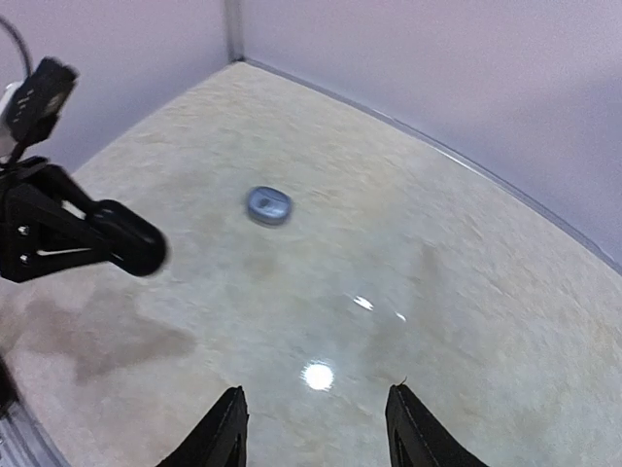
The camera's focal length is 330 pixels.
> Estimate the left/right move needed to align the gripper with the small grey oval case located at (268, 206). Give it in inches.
2.2 inches left.
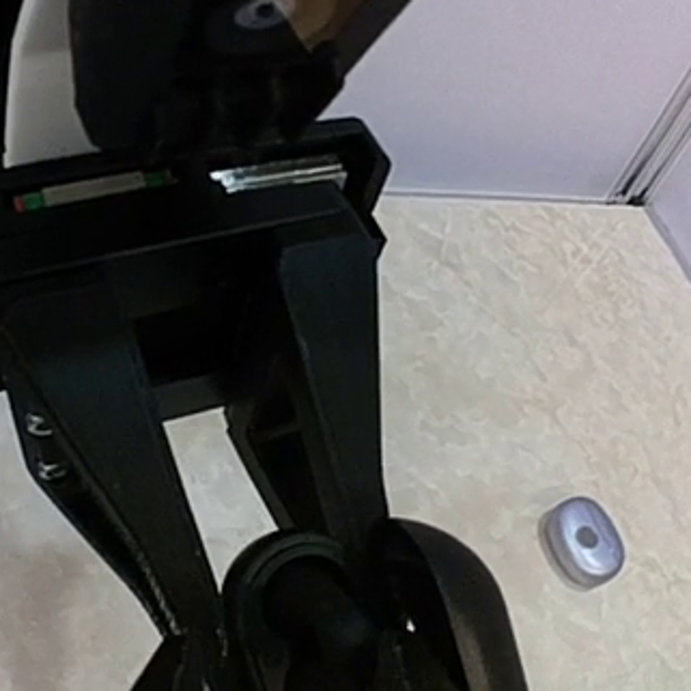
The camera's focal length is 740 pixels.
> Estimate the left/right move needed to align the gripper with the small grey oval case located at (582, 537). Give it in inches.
7.7 inches right.
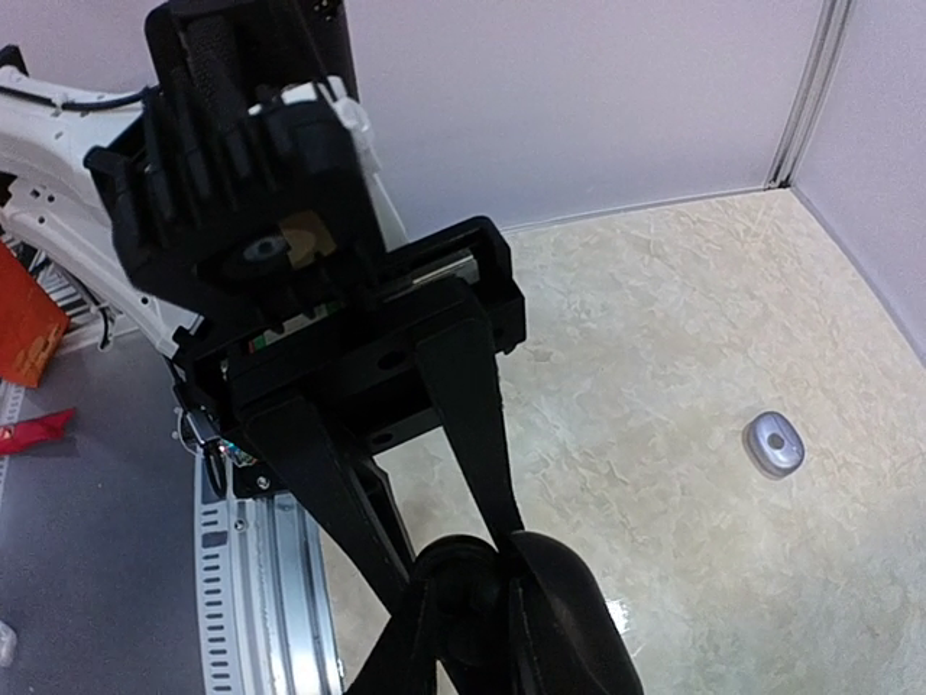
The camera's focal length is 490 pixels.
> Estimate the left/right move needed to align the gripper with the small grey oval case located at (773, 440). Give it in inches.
10.9 inches right.
